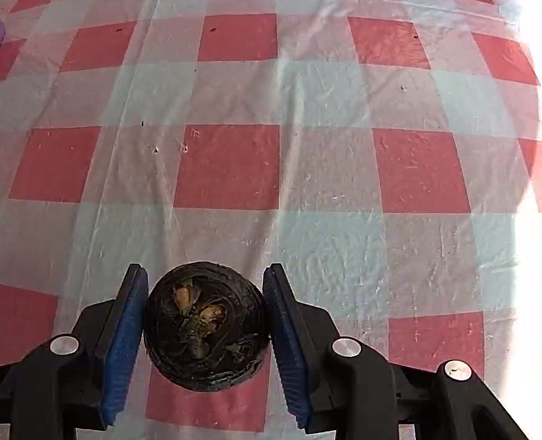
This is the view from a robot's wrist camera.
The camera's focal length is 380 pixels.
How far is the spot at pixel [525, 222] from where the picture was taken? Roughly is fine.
20 centimetres
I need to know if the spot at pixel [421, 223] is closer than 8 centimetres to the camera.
no
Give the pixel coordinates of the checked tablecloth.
[325, 169]
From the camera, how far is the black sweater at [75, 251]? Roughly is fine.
I can't spot any black sweater.
